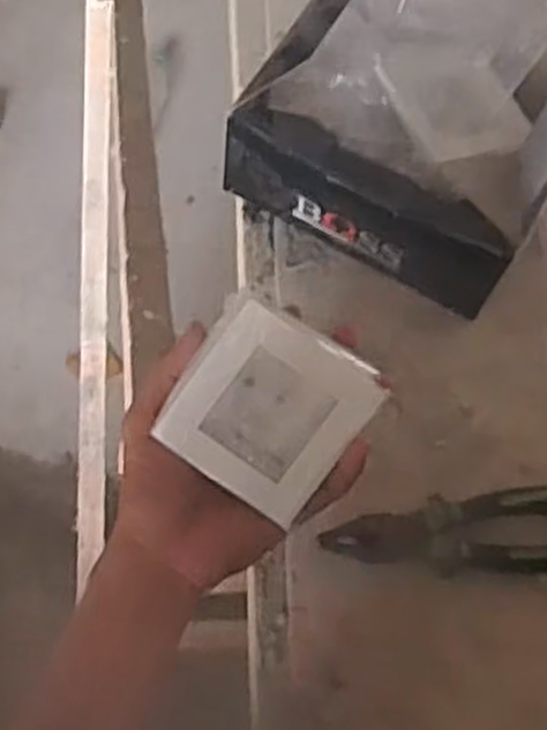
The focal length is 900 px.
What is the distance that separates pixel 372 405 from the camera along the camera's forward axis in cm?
46.6

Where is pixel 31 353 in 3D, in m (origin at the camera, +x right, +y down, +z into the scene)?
(-0.471, -0.022, 1.726)

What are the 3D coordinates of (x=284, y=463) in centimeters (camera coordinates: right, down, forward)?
(0.5, 5.0, 46.7)

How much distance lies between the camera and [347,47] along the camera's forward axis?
62.5 centimetres

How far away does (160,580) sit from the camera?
45.5cm

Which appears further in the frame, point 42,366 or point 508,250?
point 42,366

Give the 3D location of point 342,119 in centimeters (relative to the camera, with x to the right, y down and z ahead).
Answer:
(4.7, -16.9, 62.0)

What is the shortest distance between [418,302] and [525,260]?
89 mm

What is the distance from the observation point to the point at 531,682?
1.829 ft

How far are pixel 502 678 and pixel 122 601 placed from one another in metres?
0.24

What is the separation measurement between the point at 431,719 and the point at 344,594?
85 millimetres

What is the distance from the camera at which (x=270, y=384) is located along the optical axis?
48.5 cm

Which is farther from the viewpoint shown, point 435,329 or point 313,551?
point 435,329

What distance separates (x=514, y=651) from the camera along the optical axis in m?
0.56

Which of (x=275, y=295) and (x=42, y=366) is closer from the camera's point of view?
(x=275, y=295)

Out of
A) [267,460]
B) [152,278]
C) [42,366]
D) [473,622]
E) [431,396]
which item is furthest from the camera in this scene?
[42,366]

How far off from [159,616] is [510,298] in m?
0.35

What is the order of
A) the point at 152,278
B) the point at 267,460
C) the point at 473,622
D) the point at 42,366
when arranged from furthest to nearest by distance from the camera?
the point at 42,366 > the point at 152,278 > the point at 473,622 > the point at 267,460

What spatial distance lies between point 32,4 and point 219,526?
175.1cm

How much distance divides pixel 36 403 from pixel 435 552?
1280 mm

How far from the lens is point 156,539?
17.97 inches

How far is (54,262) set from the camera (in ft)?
5.75

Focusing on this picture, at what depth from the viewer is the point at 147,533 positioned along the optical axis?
0.46 m
